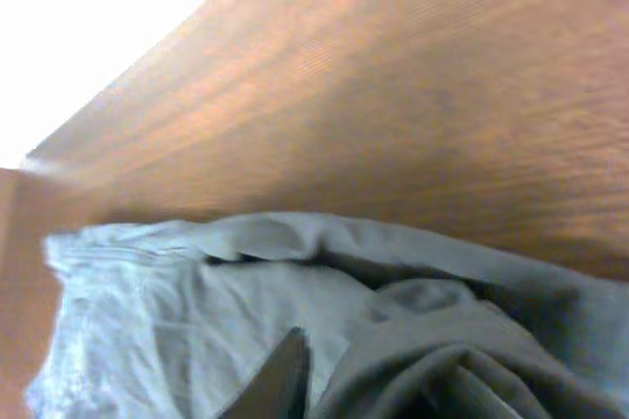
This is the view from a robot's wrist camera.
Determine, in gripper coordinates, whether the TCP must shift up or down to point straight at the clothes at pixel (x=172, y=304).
It's down in the gripper's frame.
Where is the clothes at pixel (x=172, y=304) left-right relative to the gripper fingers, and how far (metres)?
0.109 metres left.
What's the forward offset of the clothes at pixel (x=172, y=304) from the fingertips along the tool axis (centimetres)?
The clothes at pixel (x=172, y=304): 13.5 centimetres.
